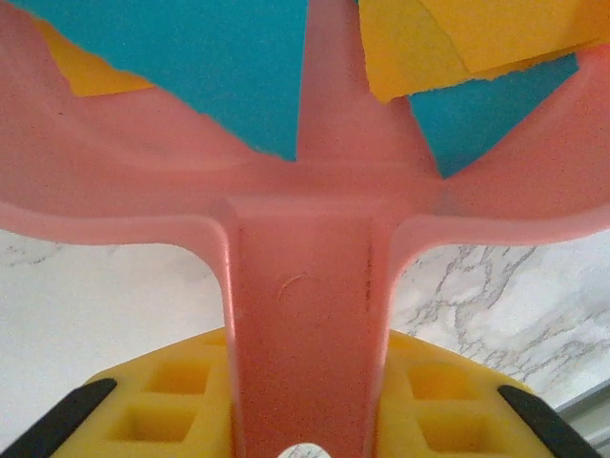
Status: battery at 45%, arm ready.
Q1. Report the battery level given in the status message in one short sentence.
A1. The battery is at 45%.

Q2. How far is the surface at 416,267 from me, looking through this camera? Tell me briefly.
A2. It's roughly 13.0 cm from the lens.

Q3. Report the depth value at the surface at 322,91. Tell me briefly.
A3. It's 7.7 cm away.

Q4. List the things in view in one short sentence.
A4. In view are a pink dustpan, pieces of blue and orange paper, yellow gripper fingers with black tips, and a white marble-patterned surface.

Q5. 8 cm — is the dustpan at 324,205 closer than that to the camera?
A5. yep

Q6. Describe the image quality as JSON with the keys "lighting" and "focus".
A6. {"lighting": "adequate, slightly dim", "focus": "slightly soft"}

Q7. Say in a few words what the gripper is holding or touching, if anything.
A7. the handle of a pink dustpan

